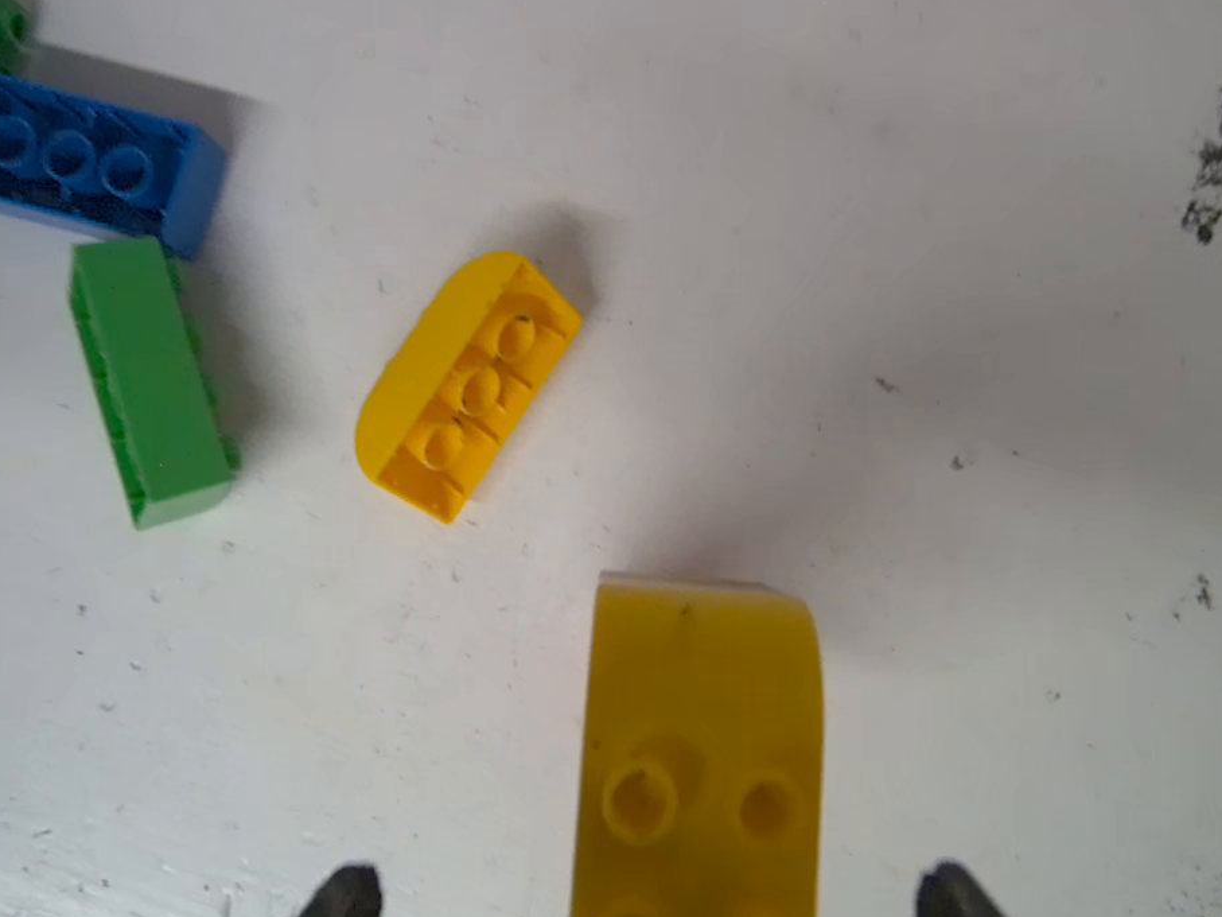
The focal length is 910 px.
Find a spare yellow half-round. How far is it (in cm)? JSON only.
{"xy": [469, 389], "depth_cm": 23.7}
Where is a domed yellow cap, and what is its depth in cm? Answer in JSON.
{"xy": [693, 844], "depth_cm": 11.2}
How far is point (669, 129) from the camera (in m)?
0.270
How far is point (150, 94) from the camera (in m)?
0.265
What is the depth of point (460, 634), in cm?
24.8
